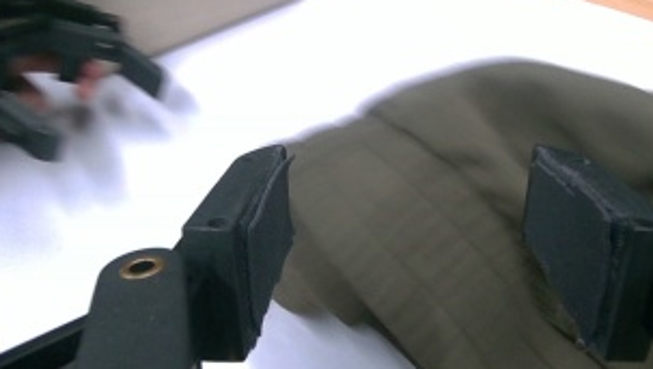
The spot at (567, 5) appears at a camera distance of 0.394 meters.
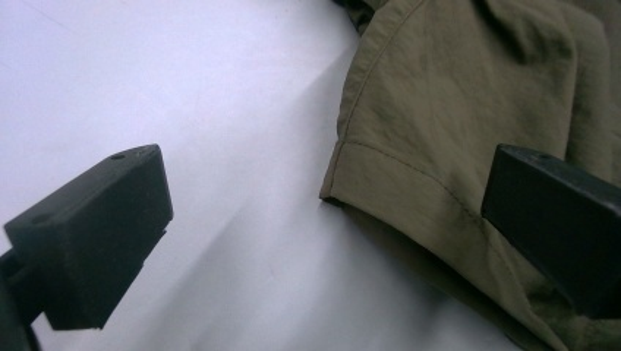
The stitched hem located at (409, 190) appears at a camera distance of 0.100 meters.
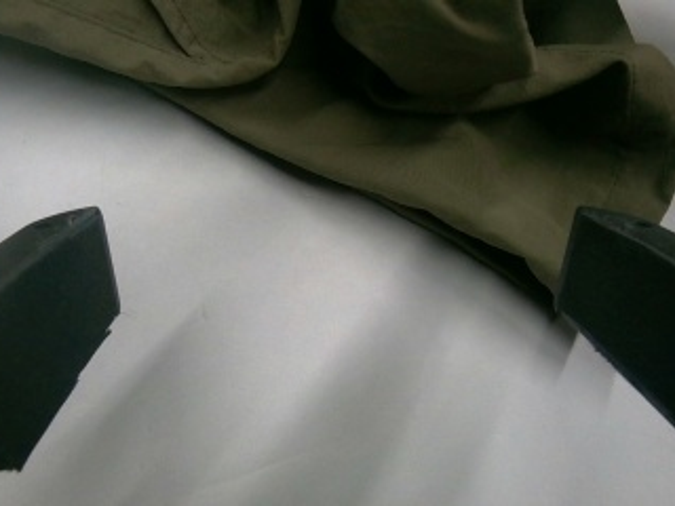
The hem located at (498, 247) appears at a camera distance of 0.158 meters.
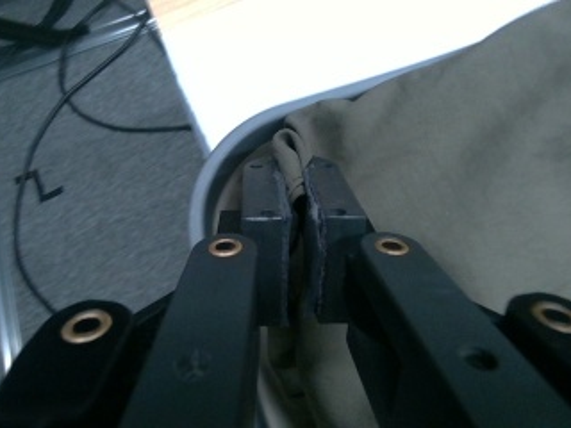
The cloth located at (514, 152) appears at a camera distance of 0.150 meters.
